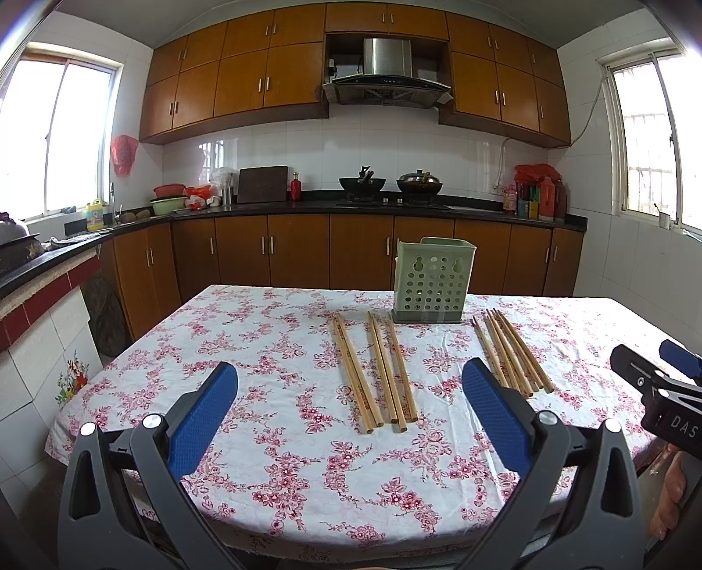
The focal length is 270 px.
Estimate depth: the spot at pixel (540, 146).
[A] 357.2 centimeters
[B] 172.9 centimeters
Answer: B
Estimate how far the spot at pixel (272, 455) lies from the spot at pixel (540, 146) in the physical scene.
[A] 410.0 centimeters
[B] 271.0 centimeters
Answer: B
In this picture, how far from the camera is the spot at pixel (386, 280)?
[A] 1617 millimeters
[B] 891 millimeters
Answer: A
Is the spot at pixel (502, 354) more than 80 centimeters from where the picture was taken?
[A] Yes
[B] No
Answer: B
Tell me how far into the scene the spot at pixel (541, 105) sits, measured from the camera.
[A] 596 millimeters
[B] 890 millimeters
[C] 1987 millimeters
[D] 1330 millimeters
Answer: D
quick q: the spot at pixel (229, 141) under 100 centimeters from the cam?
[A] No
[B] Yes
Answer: A
